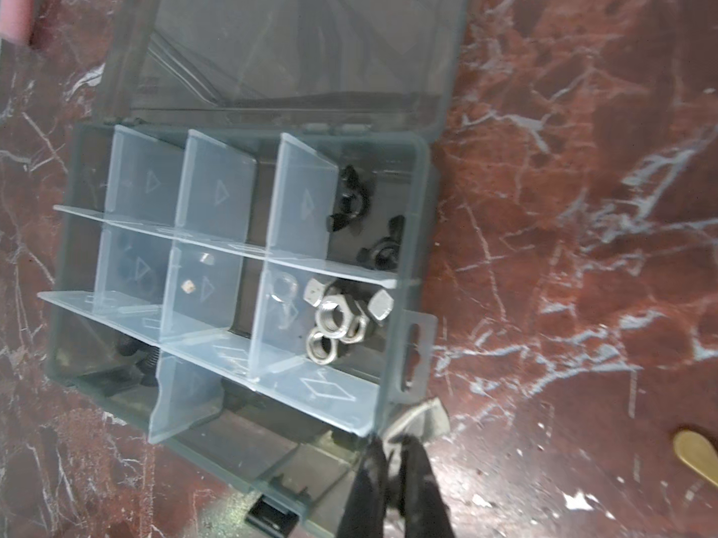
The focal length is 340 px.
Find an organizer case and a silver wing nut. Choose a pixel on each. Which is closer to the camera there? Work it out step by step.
Organizer case: pixel (413, 254), depth ≈ 16.4 cm
Silver wing nut: pixel (421, 420), depth ≈ 9.9 cm
Comparison: 9.9 < 16.4
Closer to the camera: silver wing nut
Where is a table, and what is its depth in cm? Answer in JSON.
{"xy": [598, 118], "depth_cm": 17.4}
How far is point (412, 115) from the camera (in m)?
0.212
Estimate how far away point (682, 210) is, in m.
0.160
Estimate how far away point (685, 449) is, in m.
0.153
